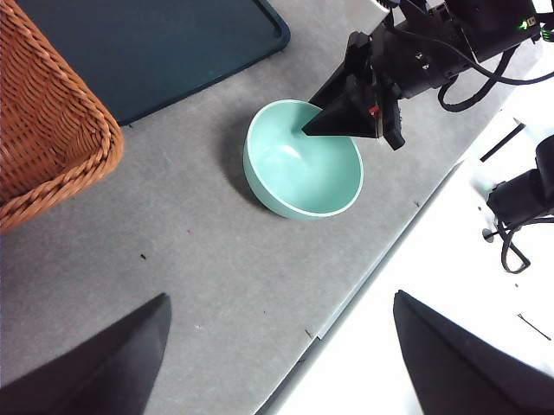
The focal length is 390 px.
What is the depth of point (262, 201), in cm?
36.1
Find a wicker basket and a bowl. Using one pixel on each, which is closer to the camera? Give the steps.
Wicker basket: at (61, 137), depth ≈ 30.3 cm
Bowl: at (305, 176), depth ≈ 41.2 cm
Compare the depths: 30.3 < 41.2
Closer to the camera: wicker basket
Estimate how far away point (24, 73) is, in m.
0.294
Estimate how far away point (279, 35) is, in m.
0.477
